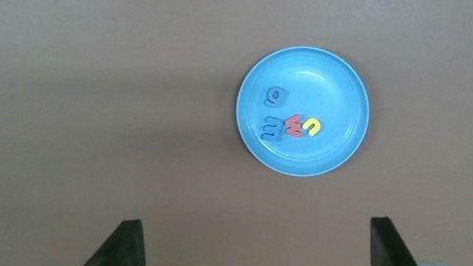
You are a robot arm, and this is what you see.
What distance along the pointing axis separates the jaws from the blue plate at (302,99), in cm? Looks like 42cm.
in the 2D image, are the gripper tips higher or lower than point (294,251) The gripper tips are higher in the 2D image.
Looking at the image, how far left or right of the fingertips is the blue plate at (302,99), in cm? From here, 4cm to the right.
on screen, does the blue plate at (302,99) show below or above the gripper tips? The blue plate at (302,99) appears above the gripper tips in the camera image.
